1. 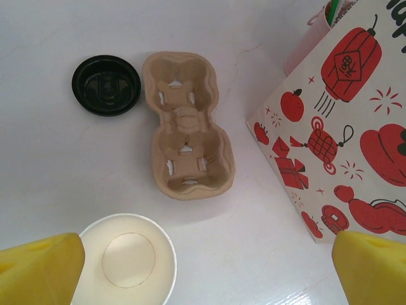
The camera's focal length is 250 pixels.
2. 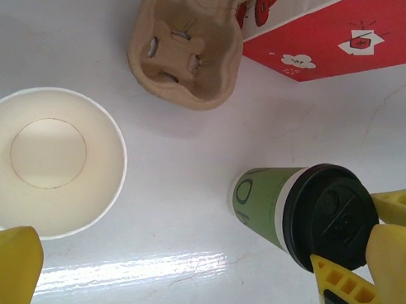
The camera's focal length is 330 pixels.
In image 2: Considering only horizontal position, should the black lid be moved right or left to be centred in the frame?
Left
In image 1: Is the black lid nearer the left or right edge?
Left
